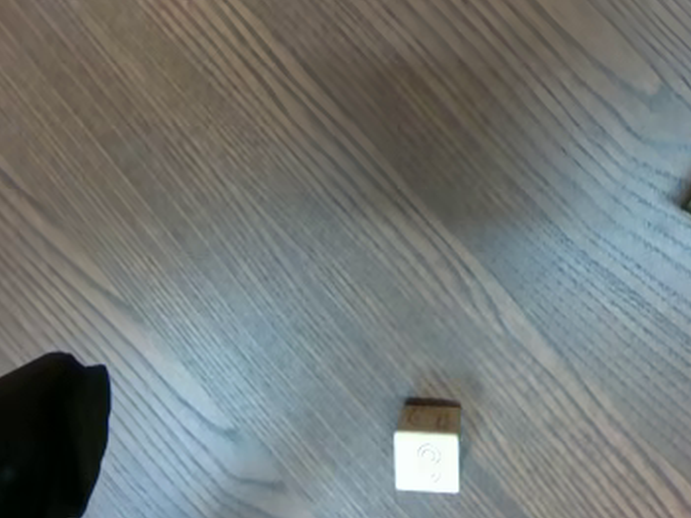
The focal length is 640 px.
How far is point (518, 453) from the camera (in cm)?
32.4
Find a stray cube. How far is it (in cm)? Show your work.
Position in the image: (426, 438)
Edge pixels: (394, 448), (457, 448)
Size in the image = 457 - 394 = 63 px
Actual size ~ 3.0 cm
Depth = focal length * actual size / size in the image = 640 * 3.0 / 63 = 30.5 cm
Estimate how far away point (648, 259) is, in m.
0.305
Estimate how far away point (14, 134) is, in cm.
35.1
